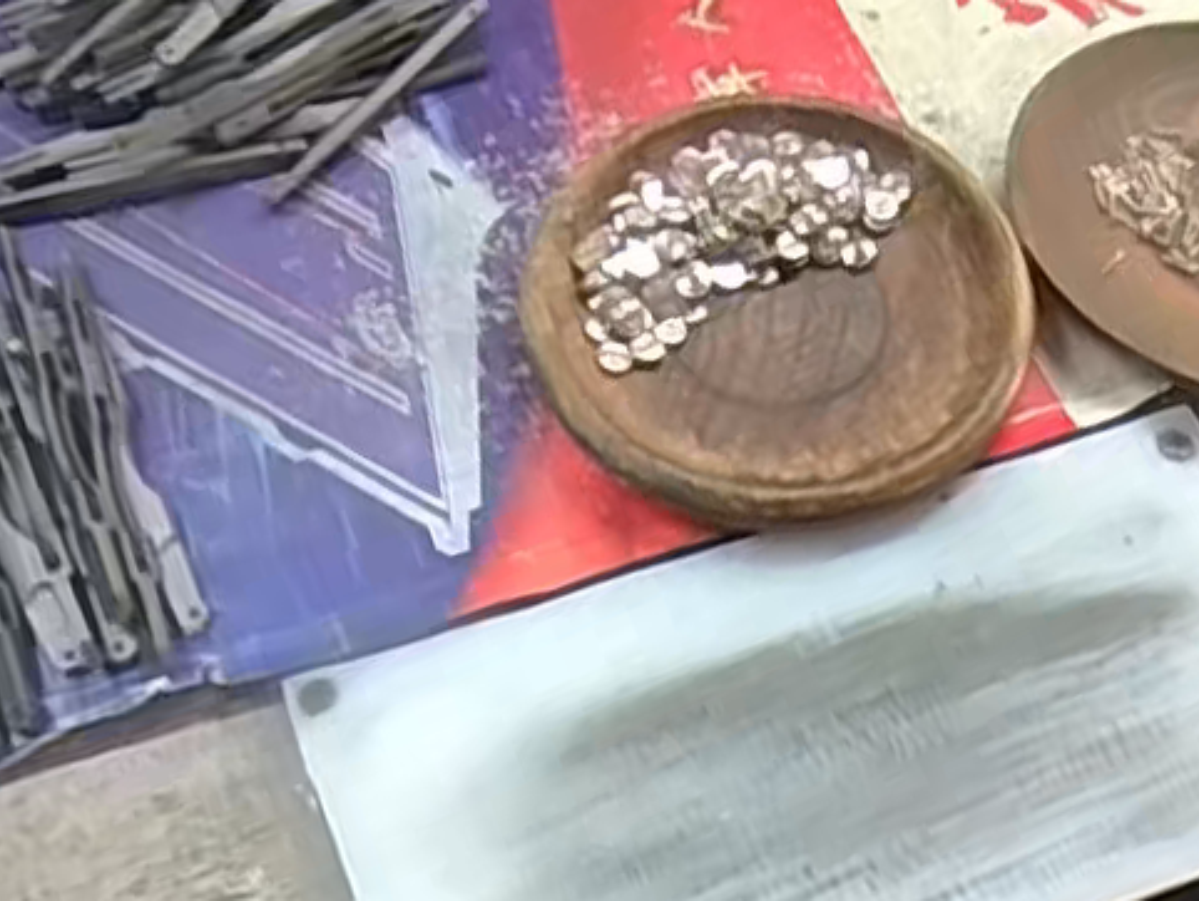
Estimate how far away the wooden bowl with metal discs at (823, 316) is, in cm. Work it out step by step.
Opposite edges: (518, 309), (1035, 309)
Actual size ≈ 11.8 cm
Apparent size = 1035 − 518 = 517 px
Focal length ≈ 1470 px
Distance from the camera = focal length × actual size / apparent size = 1470 × 11.8 / 517 = 33.6 cm
